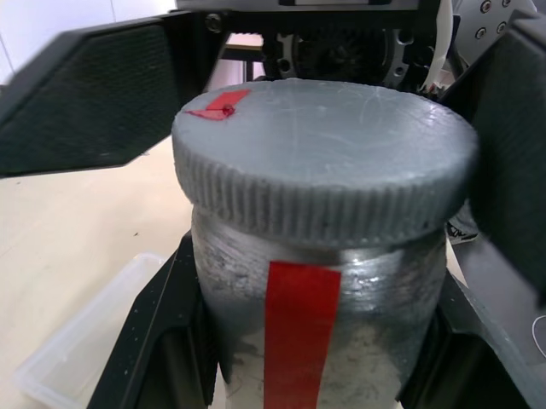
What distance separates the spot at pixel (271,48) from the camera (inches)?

4.1 in

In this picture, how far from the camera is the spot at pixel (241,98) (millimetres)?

64 mm

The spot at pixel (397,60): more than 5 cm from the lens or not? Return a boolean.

true

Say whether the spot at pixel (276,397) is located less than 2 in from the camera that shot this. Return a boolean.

false

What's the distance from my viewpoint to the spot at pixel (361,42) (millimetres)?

100 mm

